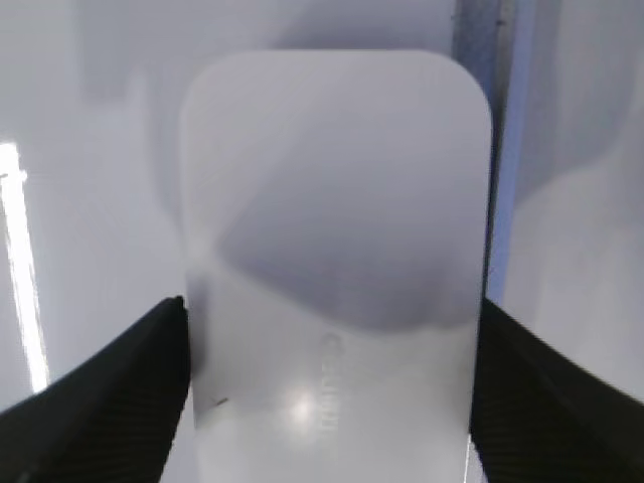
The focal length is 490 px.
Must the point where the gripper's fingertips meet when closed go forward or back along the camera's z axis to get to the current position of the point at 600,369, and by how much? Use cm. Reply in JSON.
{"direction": "forward", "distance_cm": 2.6}

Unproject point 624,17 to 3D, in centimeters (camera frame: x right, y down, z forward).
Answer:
(7.3, -5.0, 12.2)

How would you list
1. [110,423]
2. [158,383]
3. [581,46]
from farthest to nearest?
[581,46]
[158,383]
[110,423]

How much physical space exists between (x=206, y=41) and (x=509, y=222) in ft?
0.300

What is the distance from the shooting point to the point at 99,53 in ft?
0.410

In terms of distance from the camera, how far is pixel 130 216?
136 millimetres

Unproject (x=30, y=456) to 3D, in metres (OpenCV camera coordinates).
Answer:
(-0.037, 0.029, 0.062)

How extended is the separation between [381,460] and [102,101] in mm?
110

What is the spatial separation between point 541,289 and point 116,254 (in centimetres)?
12.0

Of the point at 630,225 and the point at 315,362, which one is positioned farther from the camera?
the point at 630,225

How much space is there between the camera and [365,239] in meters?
0.097

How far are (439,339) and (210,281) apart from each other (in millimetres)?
48

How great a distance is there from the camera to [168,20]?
0.401 ft

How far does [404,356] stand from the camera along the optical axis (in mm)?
102

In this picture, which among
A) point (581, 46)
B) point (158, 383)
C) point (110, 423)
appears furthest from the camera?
point (581, 46)

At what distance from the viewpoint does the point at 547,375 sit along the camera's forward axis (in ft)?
0.269

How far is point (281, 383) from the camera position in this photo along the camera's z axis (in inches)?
4.06

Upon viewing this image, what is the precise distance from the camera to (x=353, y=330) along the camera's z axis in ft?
0.331

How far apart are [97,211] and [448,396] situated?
0.334 feet

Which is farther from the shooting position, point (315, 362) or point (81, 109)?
point (81, 109)

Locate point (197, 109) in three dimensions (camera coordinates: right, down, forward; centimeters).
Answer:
(-2.3, -2.1, 9.2)

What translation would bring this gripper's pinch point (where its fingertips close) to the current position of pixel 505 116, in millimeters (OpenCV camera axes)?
(47, -52, 4)

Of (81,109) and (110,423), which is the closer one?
(110,423)

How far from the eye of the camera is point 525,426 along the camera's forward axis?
0.274ft

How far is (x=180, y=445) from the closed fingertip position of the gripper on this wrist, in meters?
0.072

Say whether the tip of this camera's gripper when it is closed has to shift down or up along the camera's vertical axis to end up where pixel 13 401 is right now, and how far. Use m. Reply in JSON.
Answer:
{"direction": "down", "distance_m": 0.030}
